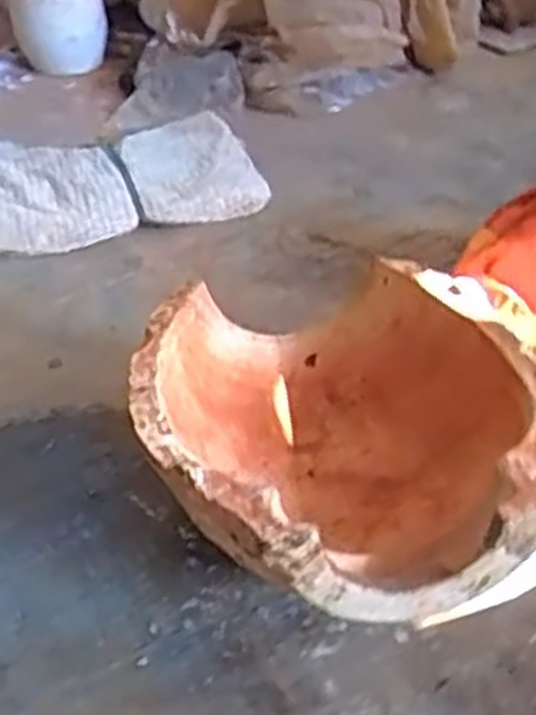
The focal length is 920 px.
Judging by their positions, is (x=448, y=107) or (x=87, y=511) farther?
(x=448, y=107)

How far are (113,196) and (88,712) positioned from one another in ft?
2.053

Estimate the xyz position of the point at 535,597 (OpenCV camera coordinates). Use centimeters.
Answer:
(19.4, 17.5, 64.7)

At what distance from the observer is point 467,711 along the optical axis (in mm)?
583

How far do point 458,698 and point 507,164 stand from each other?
76.9 centimetres

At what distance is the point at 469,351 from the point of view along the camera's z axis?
71.2 centimetres

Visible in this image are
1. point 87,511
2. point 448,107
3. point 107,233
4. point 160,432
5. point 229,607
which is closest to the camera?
point 160,432

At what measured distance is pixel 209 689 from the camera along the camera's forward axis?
61.0 centimetres

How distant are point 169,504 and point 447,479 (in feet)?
0.728

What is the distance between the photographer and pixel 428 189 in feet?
3.902

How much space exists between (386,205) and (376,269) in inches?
14.11

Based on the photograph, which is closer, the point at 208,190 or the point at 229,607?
the point at 229,607

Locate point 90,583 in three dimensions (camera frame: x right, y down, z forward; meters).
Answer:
(-0.131, 0.167, 0.679)

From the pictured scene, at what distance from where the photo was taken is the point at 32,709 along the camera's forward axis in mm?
598

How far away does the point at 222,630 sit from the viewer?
0.642 meters

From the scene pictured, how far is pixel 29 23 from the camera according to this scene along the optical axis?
4.565 feet

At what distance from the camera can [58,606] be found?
0.663m

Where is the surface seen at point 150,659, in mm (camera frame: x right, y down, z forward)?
(-81, 209, 629)

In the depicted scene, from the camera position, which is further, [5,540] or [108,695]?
[5,540]

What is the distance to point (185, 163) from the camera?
112.5 centimetres

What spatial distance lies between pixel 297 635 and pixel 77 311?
443mm

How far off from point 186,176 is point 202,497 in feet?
2.088

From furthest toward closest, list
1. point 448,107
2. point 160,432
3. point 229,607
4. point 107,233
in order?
point 448,107 → point 107,233 → point 229,607 → point 160,432
